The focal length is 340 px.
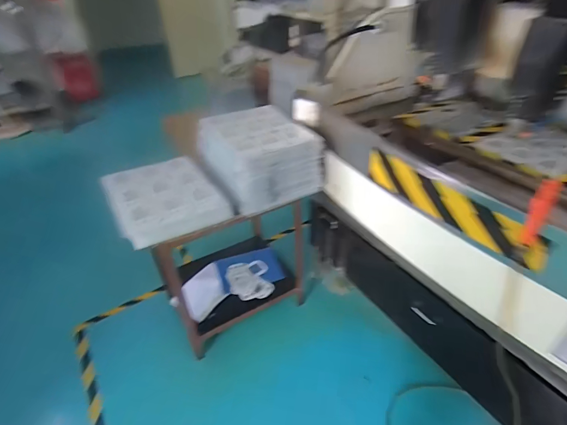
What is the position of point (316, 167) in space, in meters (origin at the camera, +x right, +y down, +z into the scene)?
(0.125, -0.172, 1.289)

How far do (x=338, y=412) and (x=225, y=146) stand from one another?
1.14m

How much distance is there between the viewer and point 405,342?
4.632 ft

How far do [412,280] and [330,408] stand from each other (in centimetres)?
63.7

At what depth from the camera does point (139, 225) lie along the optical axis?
109.6 cm

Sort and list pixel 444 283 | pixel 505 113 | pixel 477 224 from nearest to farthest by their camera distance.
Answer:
pixel 477 224
pixel 444 283
pixel 505 113

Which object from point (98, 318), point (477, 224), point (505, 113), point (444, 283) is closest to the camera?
point (477, 224)

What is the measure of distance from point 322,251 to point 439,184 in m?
1.05

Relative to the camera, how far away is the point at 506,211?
0.74 m

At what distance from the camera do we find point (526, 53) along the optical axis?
1124 mm

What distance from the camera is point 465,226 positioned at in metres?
0.84

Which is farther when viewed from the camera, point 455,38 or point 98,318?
point 98,318

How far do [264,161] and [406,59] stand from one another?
3.260 ft

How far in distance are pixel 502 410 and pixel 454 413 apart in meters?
0.20

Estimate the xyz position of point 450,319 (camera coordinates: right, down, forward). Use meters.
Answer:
(0.598, 0.382, 1.199)

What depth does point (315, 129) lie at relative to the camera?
1305 mm

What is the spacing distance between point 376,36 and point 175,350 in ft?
5.37

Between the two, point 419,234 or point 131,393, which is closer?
point 419,234

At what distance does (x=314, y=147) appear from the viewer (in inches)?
49.44

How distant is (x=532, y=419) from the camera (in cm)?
104.2

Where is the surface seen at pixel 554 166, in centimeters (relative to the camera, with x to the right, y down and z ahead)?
(95.6, -16.3, 115.8)

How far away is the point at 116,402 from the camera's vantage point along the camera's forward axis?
135.8 cm

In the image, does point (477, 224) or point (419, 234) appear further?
point (419, 234)
